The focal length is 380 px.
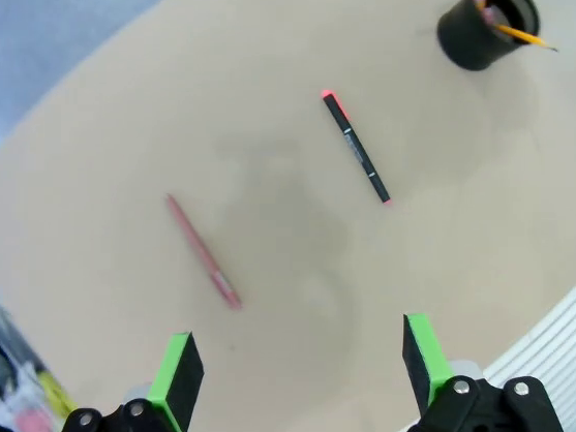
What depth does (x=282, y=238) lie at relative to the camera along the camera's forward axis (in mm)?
397

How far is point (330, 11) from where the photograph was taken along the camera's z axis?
382mm

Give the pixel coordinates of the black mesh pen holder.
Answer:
[486, 21]

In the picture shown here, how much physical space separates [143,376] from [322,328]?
0.742ft

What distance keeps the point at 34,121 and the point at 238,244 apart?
30.4 cm

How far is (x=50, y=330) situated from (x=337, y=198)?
1.297 ft

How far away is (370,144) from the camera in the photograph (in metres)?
0.392

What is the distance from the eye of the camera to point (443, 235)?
1.307ft

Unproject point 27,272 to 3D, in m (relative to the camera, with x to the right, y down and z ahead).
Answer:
(-0.333, 0.069, 0.395)

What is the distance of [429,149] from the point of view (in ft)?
1.287

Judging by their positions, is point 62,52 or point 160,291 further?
point 62,52

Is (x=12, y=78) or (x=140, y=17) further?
(x=12, y=78)

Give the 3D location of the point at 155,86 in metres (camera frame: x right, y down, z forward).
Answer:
(-0.148, -0.145, 0.385)

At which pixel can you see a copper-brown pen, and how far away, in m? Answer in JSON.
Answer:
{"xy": [202, 252], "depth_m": 0.391}

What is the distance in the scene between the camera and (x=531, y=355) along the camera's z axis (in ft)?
1.818

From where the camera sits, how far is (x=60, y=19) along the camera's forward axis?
1293 mm

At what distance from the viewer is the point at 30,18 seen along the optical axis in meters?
1.288

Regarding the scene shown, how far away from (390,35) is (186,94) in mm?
238
